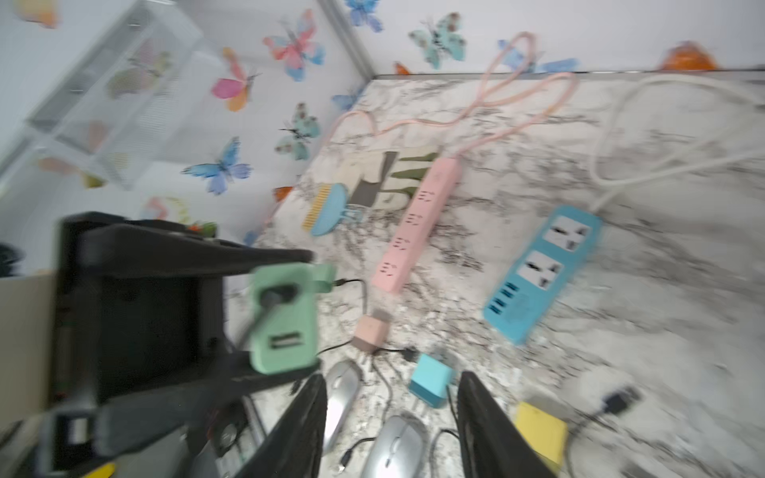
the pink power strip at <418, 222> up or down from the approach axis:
Down.
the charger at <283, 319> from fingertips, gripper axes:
Left: 4 cm / up: 1 cm / forward: 2 cm.
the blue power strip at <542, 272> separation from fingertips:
27 cm.
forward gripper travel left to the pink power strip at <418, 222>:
32 cm.
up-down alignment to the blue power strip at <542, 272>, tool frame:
Down: 8 cm.
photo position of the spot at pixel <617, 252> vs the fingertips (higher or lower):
Higher.
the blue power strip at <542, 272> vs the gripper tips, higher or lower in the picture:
Higher.
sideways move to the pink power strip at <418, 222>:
Right: 5 cm.
